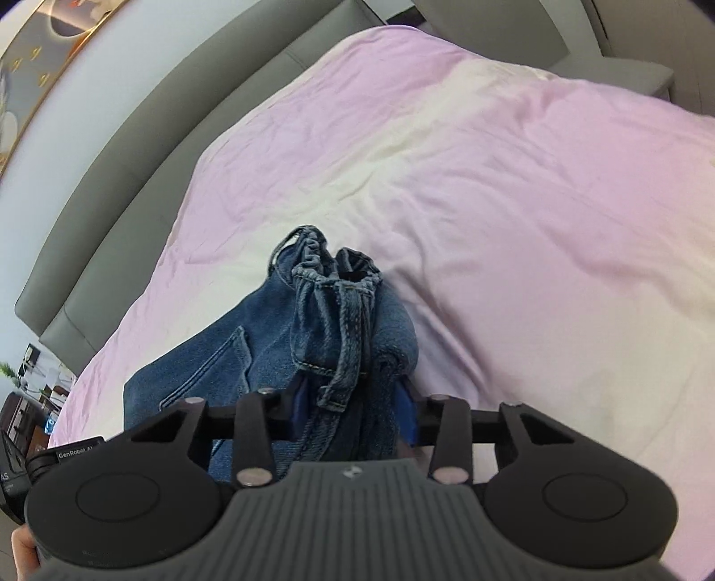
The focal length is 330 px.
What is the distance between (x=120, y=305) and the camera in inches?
37.46

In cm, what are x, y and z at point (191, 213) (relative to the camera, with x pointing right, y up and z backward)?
(-40.4, 21.6, -72.8)

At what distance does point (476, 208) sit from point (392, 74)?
17.21 inches

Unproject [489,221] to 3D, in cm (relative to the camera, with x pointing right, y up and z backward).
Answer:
(11.2, 6.6, -25.4)

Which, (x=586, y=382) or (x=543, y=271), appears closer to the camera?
(x=586, y=382)

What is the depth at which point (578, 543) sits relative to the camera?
0.110 ft

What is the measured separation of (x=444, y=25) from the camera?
60.8 cm

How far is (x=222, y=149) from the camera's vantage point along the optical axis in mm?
727

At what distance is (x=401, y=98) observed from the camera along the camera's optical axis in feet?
1.63

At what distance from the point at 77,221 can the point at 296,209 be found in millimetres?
994

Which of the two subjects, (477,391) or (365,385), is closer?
(365,385)

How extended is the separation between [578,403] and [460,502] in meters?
0.15

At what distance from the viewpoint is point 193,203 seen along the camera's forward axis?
28.80 inches

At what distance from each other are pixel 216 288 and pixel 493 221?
42.5 cm

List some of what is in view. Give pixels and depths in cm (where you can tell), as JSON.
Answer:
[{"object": "pants", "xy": [340, 322]}, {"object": "grey padded headboard", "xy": [134, 148], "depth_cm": 82.3}, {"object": "bedspread", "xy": [492, 201], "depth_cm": 26.2}]

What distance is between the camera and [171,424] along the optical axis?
76mm

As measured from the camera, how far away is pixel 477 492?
5.2 centimetres

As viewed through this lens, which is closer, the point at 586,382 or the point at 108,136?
the point at 586,382
